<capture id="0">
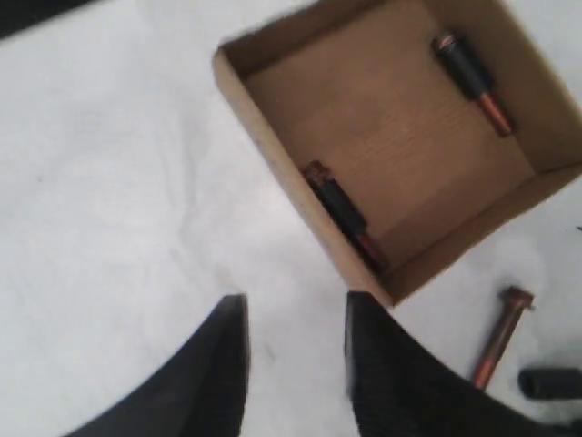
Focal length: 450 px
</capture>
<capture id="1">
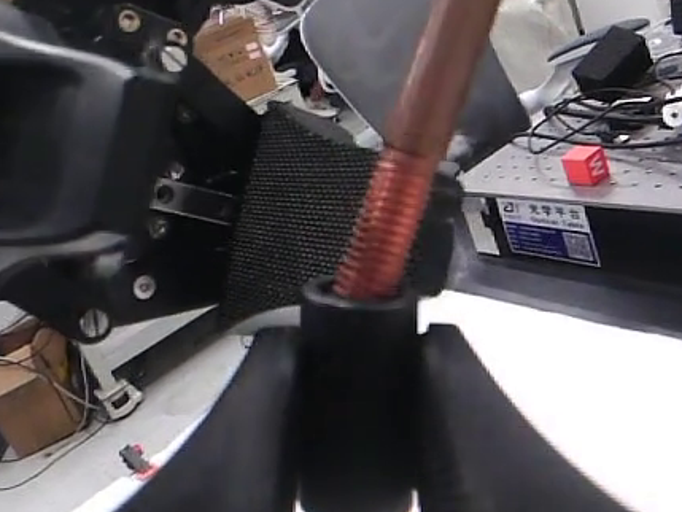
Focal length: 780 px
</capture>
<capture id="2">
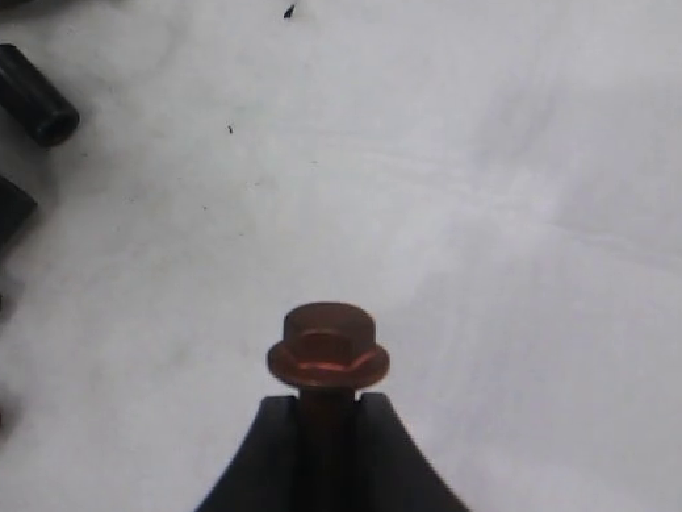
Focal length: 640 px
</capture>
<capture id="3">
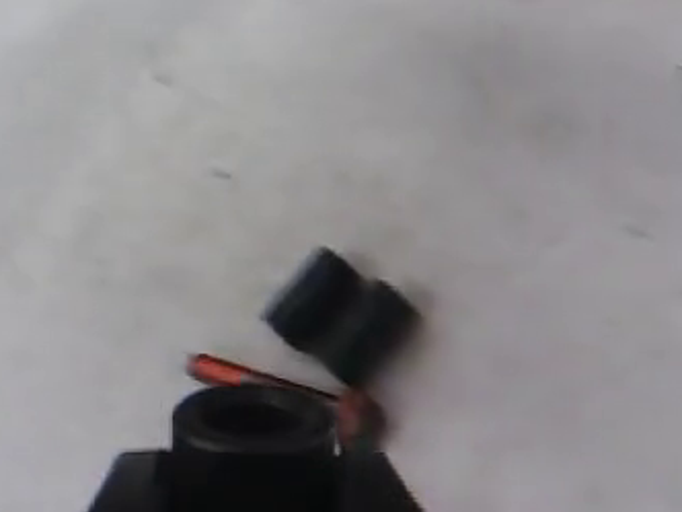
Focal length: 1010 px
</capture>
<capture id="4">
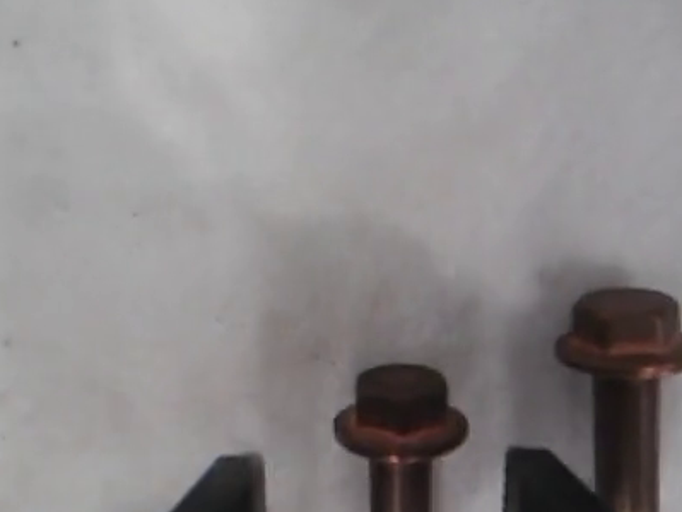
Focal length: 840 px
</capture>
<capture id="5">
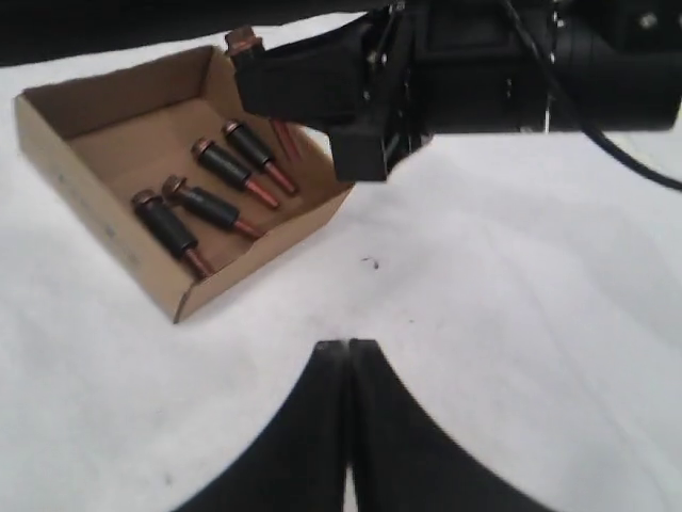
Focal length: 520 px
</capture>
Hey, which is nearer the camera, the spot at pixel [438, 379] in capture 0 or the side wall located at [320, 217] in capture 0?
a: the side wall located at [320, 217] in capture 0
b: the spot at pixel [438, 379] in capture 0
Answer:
b
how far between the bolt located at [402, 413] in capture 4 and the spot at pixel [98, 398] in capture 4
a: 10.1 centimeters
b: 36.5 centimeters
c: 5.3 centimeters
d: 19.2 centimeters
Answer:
c
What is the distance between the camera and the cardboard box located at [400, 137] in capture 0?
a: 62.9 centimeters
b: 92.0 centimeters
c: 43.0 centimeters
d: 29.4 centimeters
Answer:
d
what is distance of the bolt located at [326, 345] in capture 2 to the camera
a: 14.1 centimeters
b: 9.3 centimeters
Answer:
b
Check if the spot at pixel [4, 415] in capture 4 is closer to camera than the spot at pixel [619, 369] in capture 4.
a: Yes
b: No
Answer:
b
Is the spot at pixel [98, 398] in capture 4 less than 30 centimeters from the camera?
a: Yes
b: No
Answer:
a
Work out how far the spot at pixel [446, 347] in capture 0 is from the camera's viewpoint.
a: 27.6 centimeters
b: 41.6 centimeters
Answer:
a
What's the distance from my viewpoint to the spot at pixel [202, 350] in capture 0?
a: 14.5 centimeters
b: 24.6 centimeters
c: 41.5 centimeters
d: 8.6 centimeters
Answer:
d
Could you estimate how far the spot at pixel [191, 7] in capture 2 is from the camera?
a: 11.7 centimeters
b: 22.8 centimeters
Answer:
b
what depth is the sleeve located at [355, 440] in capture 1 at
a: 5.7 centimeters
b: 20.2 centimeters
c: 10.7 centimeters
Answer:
c
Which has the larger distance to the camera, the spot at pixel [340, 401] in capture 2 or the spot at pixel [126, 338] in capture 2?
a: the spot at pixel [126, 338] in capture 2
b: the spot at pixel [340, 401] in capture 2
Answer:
a
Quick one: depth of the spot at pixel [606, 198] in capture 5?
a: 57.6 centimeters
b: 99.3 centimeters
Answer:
a
